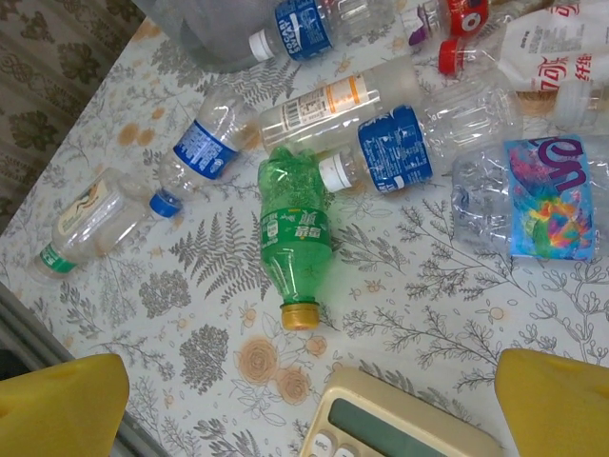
Query: longest dimension the green bottle located at 295,228
A rough figure will do.
Result: 151 mm.
Query: Grasp planning: width of the bright blue label located at 392,143? A rough figure will do.
Result: 46 mm.
Query: What's the distance from my viewpoint to the green bottle located at 295,228? A rough figure will do.
Result: 297 mm.
Query: The yellow calculator or the white-labelled bottle located at 318,121, which one's closer?
Result: The yellow calculator.
Query: Determine whether the green bottle located at 295,228 is narrower than 30 mm.
Result: No.
